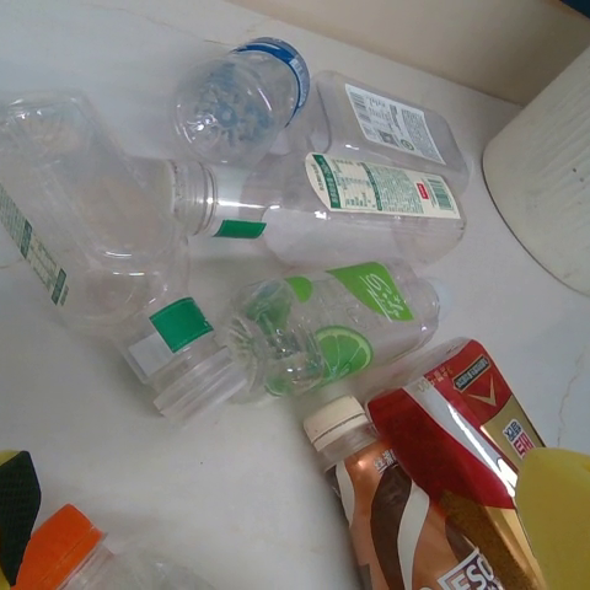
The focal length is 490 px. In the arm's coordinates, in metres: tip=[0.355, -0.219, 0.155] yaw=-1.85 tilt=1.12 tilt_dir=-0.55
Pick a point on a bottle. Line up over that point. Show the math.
Bottle: pixel (407, 543)
Where the gripper would land: (109, 550)
Error right in the image: about 0.118 m
Error up in the image: about 0.005 m
Image right, in the arm's axes = (cos(yaw), sin(yaw)) = (cos(-1.85), sin(-1.85)) = (-0.276, -0.961)
Image up, in the arm's axes = (-sin(yaw), cos(yaw)) = (0.961, -0.276)
Move = error right * image right + error up * image up = 0.118 * (-0.276, -0.961) + 0.005 * (0.961, -0.276) = (-0.028, -0.115) m
Target = tip + move = (0.355, -0.219) + (-0.028, -0.115) = (0.327, -0.334) m
Distance to move = sqrt((-0.028)^2 + (-0.115)^2) = 0.118 m
Lined up before moving (within 0.02 m)? 0.118 >= 0.02, so no
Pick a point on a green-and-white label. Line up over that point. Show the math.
Green-and-white label: pixel (349, 184)
Where the gripper would land: (109, 550)
Error right in the image: about 0.089 m
Error up in the image: about 0.190 m
Image right, in the arm's axes = (cos(yaw), sin(yaw)) = (cos(-1.85), sin(-1.85)) = (-0.276, -0.961)
Image up, in the arm's axes = (-sin(yaw), cos(yaw)) = (0.961, -0.276)
Move = error right * image right + error up * image up = 0.089 * (-0.276, -0.961) + 0.190 * (0.961, -0.276) = (0.158, -0.138) m
Target = tip + move = (0.355, -0.219) + (0.158, -0.138) = (0.513, -0.357) m
Distance to move = sqrt(0.158^2 + (-0.138)^2) = 0.210 m
Lined up before moving (within 0.02 m)? 0.210 >= 0.02, so no
